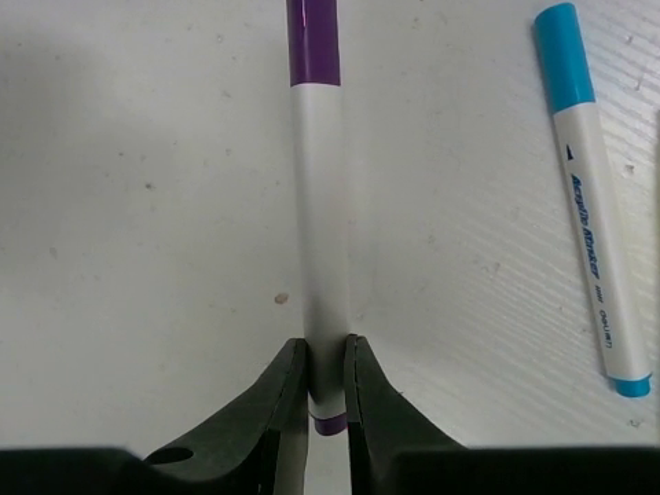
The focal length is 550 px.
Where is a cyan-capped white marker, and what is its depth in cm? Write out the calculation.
Position in the image: (590, 193)
Endpoints: (553, 7), (632, 396)
Span in pixels = sqrt((632 - 553)^2 + (396 - 7)^2) = 397 px
Actual span ≈ 12.2 cm
Distance = focal length * actual span / span in pixels = 550 * 12.2 / 397 = 16.9 cm
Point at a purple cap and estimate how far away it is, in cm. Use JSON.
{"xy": [314, 28], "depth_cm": 12.7}
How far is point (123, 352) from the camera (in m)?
0.229
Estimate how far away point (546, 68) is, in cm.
16.7
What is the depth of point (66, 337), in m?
0.236
